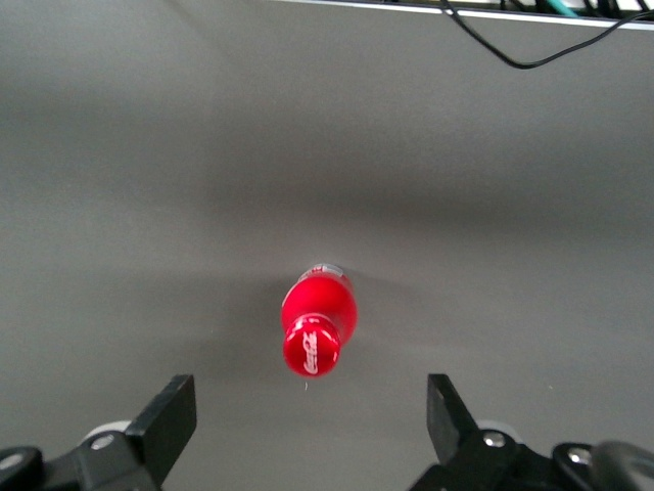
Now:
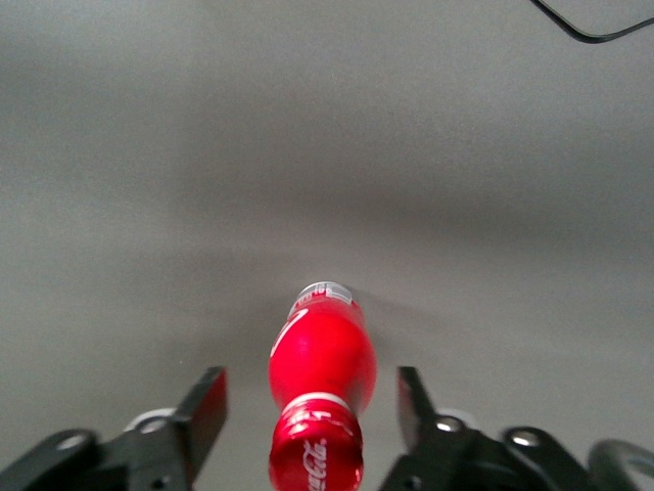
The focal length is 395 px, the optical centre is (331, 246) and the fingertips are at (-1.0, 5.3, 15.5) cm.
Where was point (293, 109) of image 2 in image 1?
[293, 130]
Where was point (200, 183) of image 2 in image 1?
[222, 190]
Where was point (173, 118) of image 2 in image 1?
[200, 140]
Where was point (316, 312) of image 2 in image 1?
[313, 277]
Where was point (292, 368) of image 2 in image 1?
[297, 304]
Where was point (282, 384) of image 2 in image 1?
[290, 313]
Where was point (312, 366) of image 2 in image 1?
[309, 302]
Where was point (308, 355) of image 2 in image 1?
[307, 297]
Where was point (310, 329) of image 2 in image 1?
[308, 286]
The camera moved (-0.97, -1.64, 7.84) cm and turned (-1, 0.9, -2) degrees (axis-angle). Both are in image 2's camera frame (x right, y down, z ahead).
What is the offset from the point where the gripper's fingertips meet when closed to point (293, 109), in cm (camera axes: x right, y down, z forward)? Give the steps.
Same point in image 1: (293, 130)
Lens distortion: small
With the camera's turn undone = (293, 130) rotated by (1, -0.9, 2) degrees = (291, 121)
Parallax in y = 121 - 109 = 12 px
Pixels from centre = 121 - 246 = -125 px
Depth = (focal length * move down - pixels from centre * move ahead) / parallax = (395 * (-1.64) - (-125) * 7.84) / 12 = (-647.8 - (-980)) / 12 = 332.2 / 12 = 27.7 cm
Right of the camera = (x - centre x) * depth / focal length = (293 - 331) * 27.7 / 395 = -2.7 cm
Down from the camera = (y - centre y) * depth / focal length = (109 - 246) * 27.7 / 395 = -9.6 cm
From the fingertips = (right, down, depth) - fingertips = (-2.7, -9.6, 27.7) - (-1.0, 5.3, 15.5) = (-1.7, -14.9, 12.2) cm
Between the fingers? no
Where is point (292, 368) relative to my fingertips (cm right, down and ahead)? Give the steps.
Same point in image 1: (297, 304)
Lens distortion: small
With the camera's turn undone = (297, 304) rotated by (1, -0.9, 2) degrees = (289, 296)
Parallax in y = 296 - 368 = -72 px
Pixels from centre = 296 - 246 = 50 px
Depth = (focal length * move down - pixels from centre * move ahead) / parallax = (395 * (-1.64) - 50 * 7.84) / (-72) = (-647.8 - 392) / (-72) = -1039.8 / (-72) = 14.4 cm
Right of the camera = (x - centre x) * depth / focal length = (292 - 331) * 14.4 / 395 = -1.4 cm
Down from the camera = (y - centre y) * depth / focal length = (368 - 246) * 14.4 / 395 = 4.4 cm
From the fingertips = (right, down, depth) - fingertips = (-1.4, 4.4, 14.4) - (-1.0, 5.3, 15.5) = (-0.4, -0.9, -1.1) cm
Between the fingers? yes
